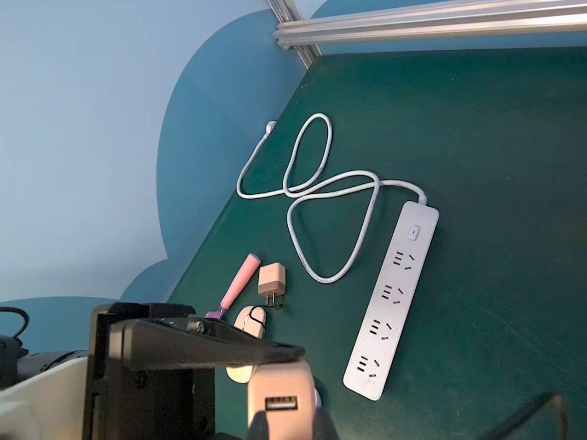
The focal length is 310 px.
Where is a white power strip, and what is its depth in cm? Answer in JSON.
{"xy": [374, 350], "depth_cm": 36.7}
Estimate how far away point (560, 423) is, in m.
0.28
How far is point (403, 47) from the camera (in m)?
0.56
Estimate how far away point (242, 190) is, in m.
0.68
